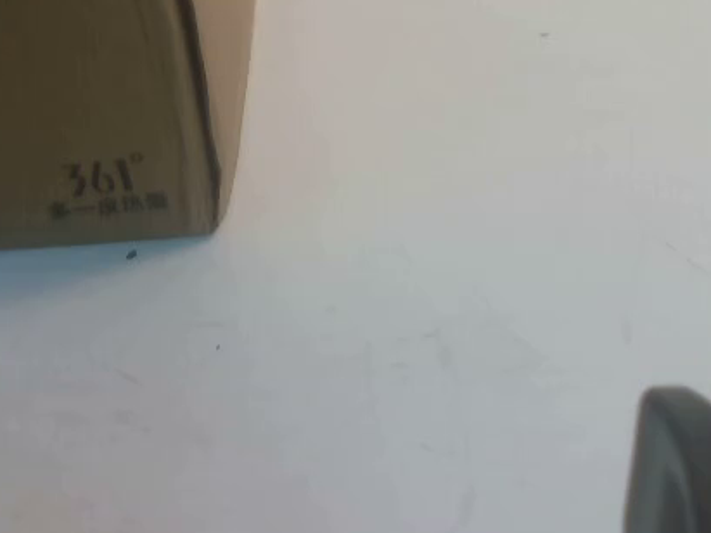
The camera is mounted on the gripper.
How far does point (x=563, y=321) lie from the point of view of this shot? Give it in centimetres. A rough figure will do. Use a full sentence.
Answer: The range from the camera to point (x=563, y=321) is 28 centimeters.
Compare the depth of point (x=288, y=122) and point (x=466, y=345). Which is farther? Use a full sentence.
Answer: Checking point (x=288, y=122) against point (x=466, y=345), the farther from the camera turns out to be point (x=288, y=122).
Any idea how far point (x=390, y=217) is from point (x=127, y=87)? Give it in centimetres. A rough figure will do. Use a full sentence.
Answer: Measured in 3D, the distance from point (x=390, y=217) to point (x=127, y=87) is 9 centimeters.
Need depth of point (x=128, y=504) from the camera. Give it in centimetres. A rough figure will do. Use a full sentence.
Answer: The distance between the camera and point (x=128, y=504) comes out to 24 centimeters.
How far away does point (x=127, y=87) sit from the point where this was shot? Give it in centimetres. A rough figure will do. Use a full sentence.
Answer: Seen from the camera, point (x=127, y=87) lies at a depth of 30 centimeters.
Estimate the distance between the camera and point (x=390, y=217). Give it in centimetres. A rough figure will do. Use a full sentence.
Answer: The depth at point (x=390, y=217) is 32 centimeters.
